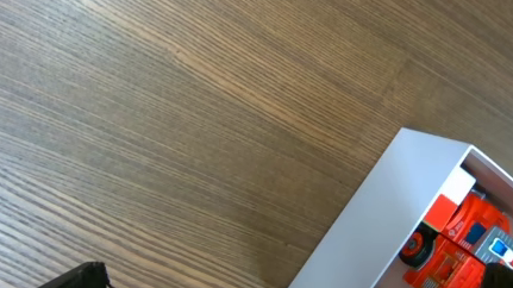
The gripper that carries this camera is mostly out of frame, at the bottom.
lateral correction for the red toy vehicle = right
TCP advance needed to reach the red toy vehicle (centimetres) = 16
